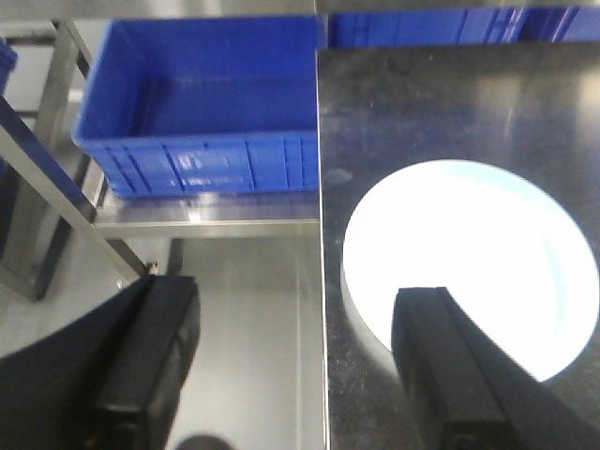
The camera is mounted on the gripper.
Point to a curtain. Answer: No curtain in view, so I can't say.
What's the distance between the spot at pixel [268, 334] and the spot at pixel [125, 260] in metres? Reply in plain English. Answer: The distance of the spot at pixel [268, 334] from the spot at pixel [125, 260] is about 0.411 m.
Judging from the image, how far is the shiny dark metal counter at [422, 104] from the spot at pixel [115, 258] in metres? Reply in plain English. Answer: The straight-line distance between the shiny dark metal counter at [422, 104] and the spot at pixel [115, 258] is 0.862 m.
